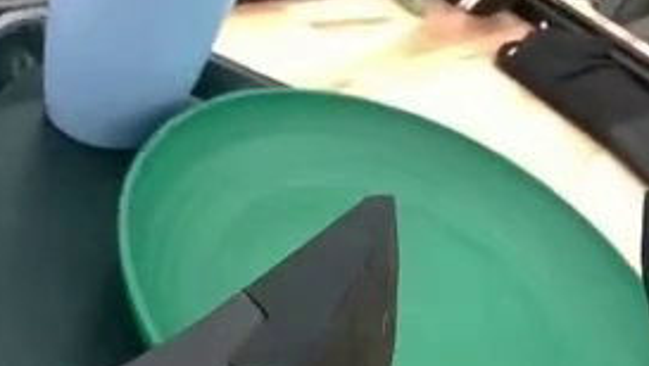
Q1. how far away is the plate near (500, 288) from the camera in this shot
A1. Approximately 38.2 cm

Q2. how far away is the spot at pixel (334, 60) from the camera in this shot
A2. Approximately 53.3 cm

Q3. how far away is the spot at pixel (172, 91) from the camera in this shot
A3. Approximately 36.4 cm

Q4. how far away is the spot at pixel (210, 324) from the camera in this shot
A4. Approximately 7.2 cm

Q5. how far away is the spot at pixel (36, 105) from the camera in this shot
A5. Approximately 37.3 cm

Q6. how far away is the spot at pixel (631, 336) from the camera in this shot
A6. Approximately 36.3 cm

